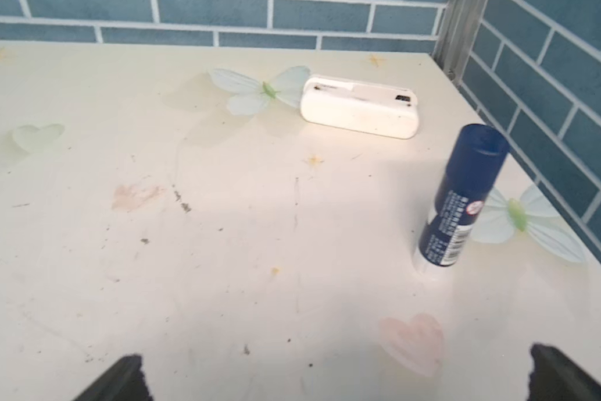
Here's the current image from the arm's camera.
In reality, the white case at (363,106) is 4.3cm wide.
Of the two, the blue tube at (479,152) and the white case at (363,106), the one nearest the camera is the blue tube.
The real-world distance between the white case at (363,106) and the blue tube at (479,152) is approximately 16.1cm.
